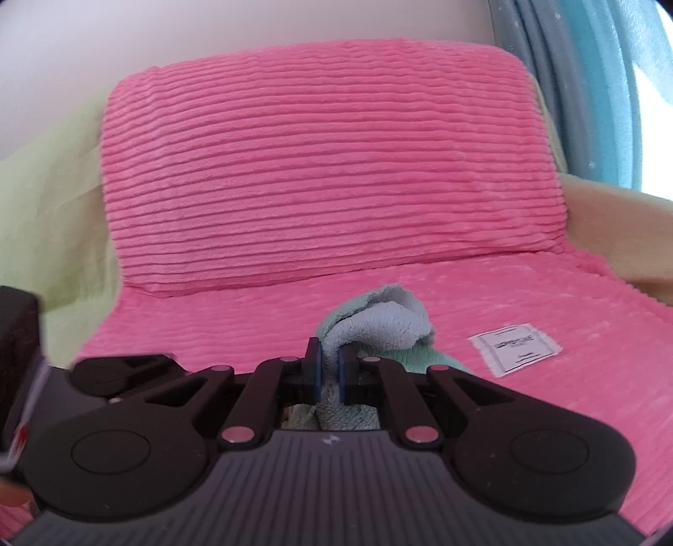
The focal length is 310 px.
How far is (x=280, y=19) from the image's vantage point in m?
0.588

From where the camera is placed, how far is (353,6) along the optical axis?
62.6 cm

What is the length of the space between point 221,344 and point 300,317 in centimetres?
11.0

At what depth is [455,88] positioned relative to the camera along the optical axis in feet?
1.576

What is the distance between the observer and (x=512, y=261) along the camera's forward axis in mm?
505

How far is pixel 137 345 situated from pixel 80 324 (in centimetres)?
26.7

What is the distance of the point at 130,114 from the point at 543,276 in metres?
0.792

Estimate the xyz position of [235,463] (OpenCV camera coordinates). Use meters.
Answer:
(-0.018, 0.035, 0.048)

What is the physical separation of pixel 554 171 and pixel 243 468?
714 millimetres

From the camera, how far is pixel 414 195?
0.499 meters

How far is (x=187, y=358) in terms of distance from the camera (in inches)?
13.31

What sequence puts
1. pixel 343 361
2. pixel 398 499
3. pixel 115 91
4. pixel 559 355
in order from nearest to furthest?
pixel 398 499 < pixel 343 361 < pixel 559 355 < pixel 115 91

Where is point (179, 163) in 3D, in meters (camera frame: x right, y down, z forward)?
(-0.260, -0.187, 0.463)

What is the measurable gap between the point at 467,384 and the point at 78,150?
2.472 ft

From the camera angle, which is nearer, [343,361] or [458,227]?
[343,361]

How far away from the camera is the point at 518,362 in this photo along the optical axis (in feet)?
0.867

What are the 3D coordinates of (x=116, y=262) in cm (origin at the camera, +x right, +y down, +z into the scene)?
(-44.9, -2.3, 54.0)

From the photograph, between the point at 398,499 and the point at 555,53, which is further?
the point at 555,53

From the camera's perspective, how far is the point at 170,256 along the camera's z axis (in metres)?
0.504

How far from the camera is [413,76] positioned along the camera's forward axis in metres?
0.474

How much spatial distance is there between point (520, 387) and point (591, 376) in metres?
0.081

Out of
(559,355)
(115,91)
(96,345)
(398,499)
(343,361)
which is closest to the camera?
(398,499)
